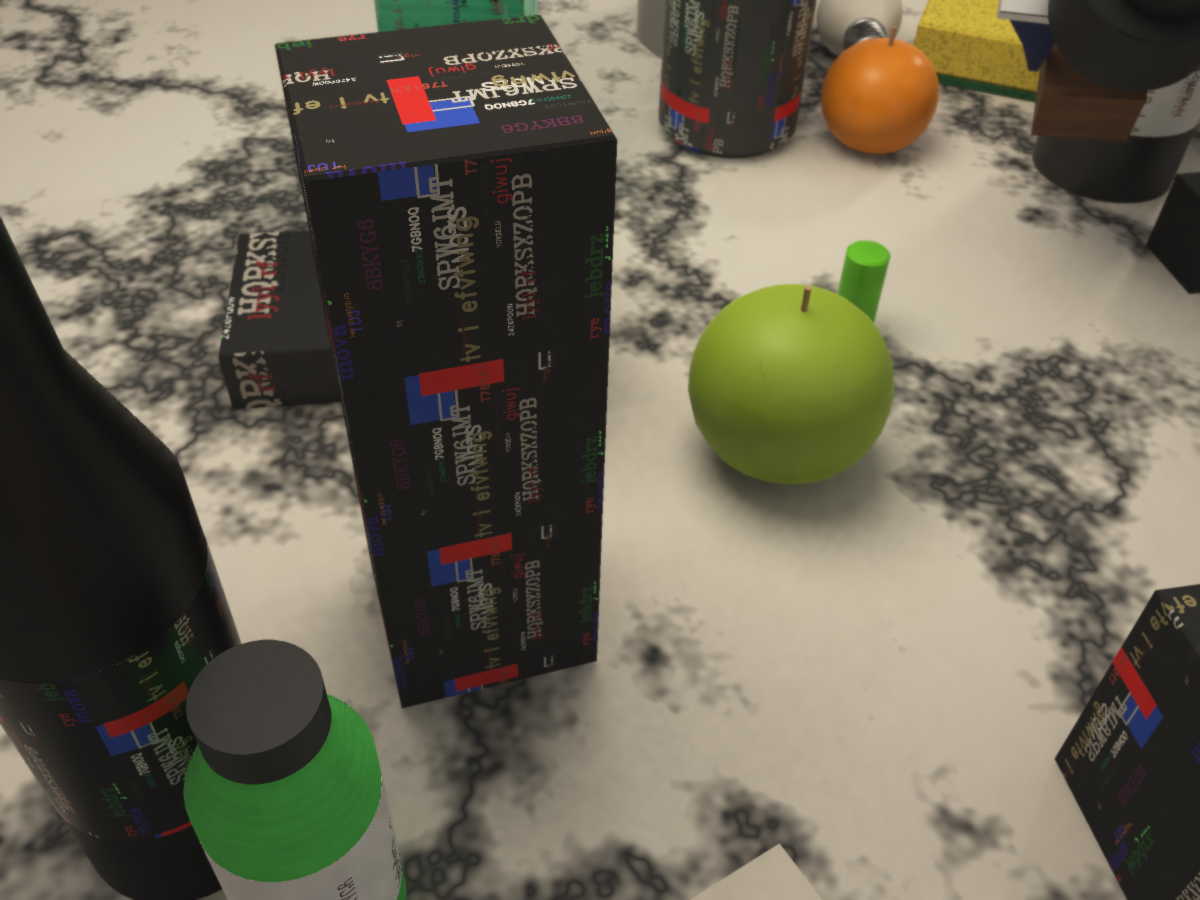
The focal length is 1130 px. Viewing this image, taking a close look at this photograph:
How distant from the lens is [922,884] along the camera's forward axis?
34.0 cm

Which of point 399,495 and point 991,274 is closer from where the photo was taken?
point 399,495

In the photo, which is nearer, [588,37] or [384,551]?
[384,551]

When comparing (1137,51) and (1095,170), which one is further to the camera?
(1095,170)

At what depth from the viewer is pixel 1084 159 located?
1.975ft

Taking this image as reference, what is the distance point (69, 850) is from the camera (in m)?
0.341

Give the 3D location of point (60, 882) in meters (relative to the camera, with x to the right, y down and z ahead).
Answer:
(-0.159, 0.128, 0.334)

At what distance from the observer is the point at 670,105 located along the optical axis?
627 mm

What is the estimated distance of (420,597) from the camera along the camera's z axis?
1.115 feet

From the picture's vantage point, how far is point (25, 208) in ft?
1.908

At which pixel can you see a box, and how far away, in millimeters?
[465, 333], 276 millimeters

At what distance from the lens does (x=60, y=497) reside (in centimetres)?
22.7

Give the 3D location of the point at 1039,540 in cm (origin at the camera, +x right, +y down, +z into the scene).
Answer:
(17.0, 3.5, 43.8)

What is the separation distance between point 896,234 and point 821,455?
0.705 ft

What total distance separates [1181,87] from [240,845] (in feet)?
1.810

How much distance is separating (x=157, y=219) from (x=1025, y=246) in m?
0.444

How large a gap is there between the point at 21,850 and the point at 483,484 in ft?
0.597

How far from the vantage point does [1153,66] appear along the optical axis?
0.445 metres

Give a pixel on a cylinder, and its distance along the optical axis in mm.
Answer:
(864, 275), 493 mm
